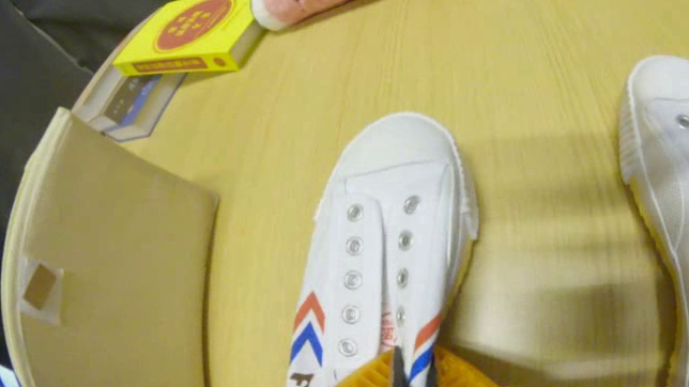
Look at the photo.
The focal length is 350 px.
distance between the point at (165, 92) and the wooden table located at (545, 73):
21.0 inches
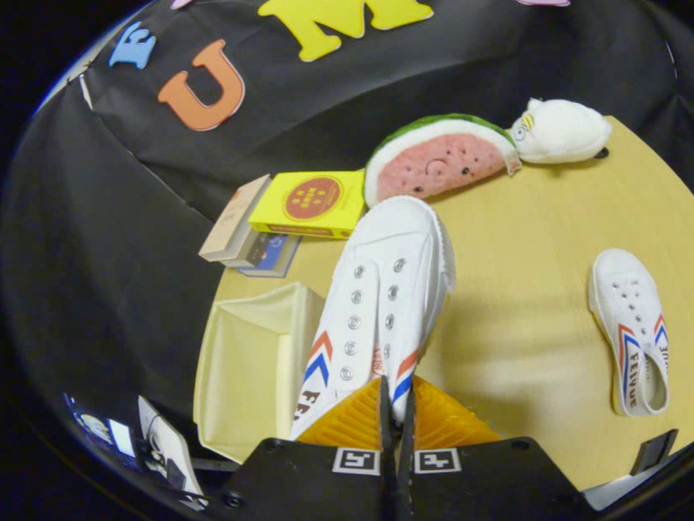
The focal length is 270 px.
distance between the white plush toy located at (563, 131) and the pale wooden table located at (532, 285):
12.1 inches
